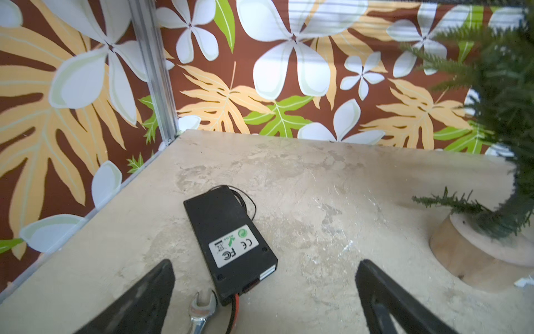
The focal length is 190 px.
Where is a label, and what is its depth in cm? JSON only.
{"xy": [234, 247], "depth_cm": 21.4}
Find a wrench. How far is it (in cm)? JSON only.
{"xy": [202, 310], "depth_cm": 17.8}
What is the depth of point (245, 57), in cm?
43.6
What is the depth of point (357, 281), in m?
0.096
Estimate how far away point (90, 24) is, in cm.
30.4
